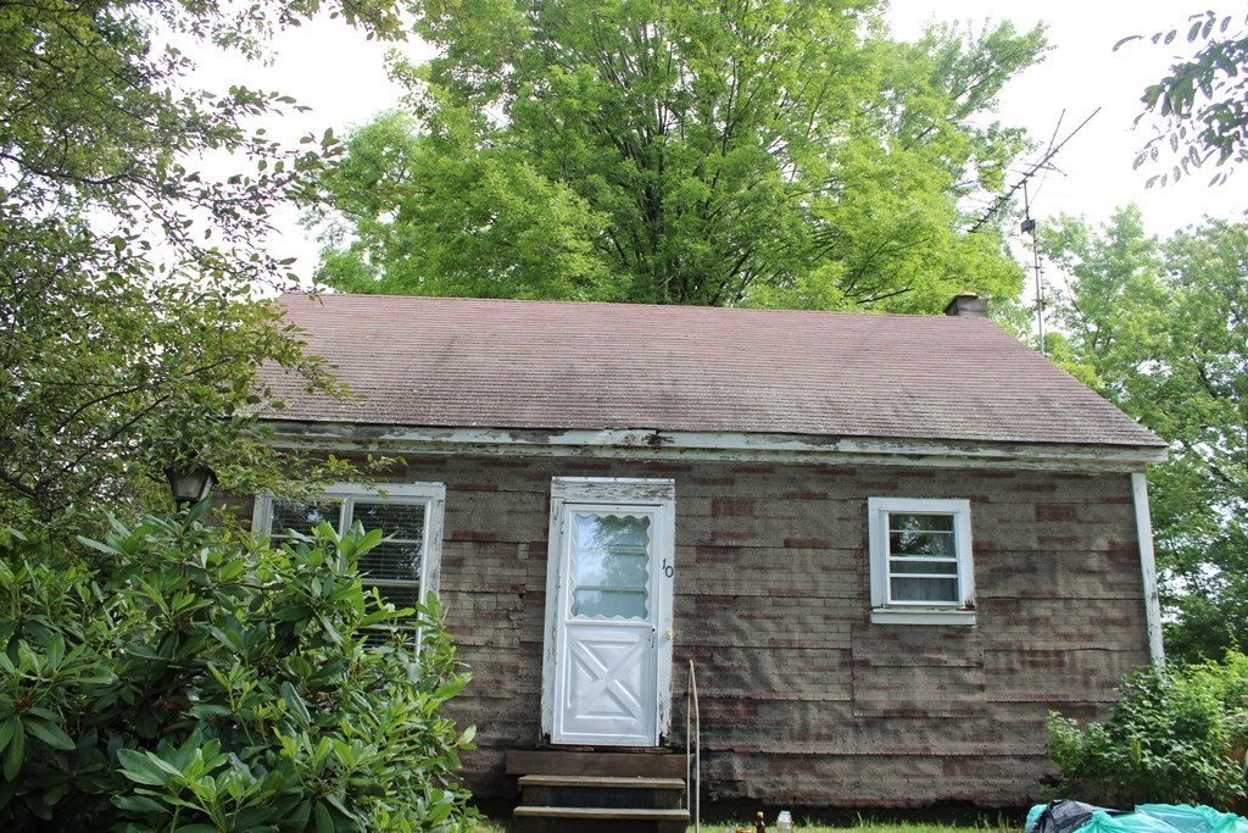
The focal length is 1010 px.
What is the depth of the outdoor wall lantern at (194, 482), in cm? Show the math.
Opposite edges: (167, 479), (217, 479)
Real size ≈ 33.3 cm
Size in pixels = 217 - 167 = 50 px
Depth = focal length * real size / size in pixels = 1010 * 33.3 / 50 = 672.7 cm
